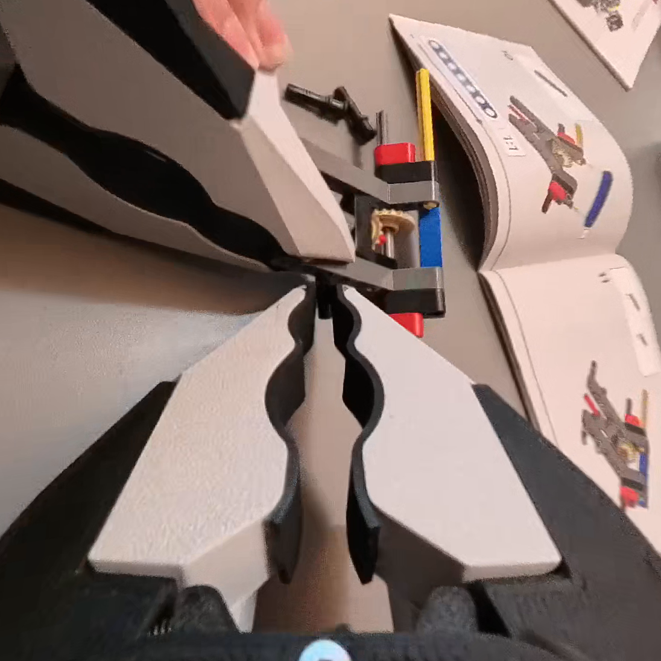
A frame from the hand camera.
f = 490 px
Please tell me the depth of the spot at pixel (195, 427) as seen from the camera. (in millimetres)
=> Around 84 millimetres.
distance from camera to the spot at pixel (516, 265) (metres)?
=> Around 0.219 metres.
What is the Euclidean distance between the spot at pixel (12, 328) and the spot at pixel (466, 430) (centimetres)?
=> Around 11.4 centimetres.
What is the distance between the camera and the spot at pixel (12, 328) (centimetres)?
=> Around 12.4 centimetres.
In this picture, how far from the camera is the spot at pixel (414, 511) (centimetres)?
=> Around 7.0 centimetres.
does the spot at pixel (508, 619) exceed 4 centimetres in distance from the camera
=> Yes.
